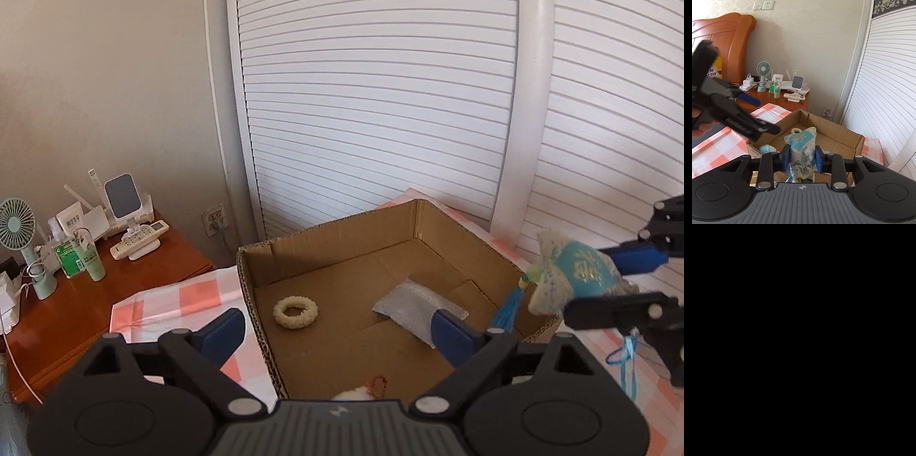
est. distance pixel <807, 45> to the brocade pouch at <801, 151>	95 centimeters
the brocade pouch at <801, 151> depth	12 centimeters
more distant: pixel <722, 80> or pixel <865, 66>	Pixel <865, 66>
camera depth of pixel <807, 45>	90 centimeters
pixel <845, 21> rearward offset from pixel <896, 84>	34 centimeters
